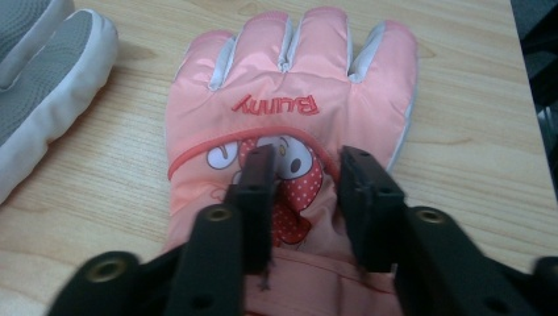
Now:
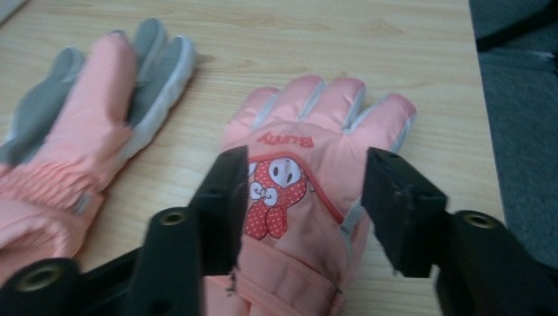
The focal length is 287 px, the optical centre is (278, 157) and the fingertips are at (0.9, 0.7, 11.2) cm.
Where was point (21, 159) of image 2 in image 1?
out of view
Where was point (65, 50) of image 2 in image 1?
out of view
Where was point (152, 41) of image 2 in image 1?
[35, 13]
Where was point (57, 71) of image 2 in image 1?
out of view
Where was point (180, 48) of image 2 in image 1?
[89, 28]
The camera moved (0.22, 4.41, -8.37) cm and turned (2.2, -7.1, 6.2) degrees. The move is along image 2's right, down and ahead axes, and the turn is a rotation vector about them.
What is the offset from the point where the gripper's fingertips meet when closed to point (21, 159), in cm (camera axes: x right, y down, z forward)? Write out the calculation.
In image 1: out of view, so can't triangulate
Depth: about 17.0 cm
Right of the camera: about -15.4 cm
Down from the camera: about 0.1 cm
From the fingertips = (right, down, depth) - fingertips = (-15.4, 0.1, 17.0) - (0.9, 0.7, 11.2) = (-16.3, -0.6, 5.8) cm
Between the fingers? no
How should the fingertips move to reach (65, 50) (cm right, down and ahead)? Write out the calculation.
In image 1: out of view, so can't triangulate
Depth: about 23.8 cm
Right of the camera: about -17.9 cm
Down from the camera: about -9.0 cm
From the fingertips = (right, down, depth) - fingertips = (-17.9, -9.0, 23.8) - (0.9, 0.7, 11.2) = (-18.8, -9.7, 12.6) cm
Between the fingers? no
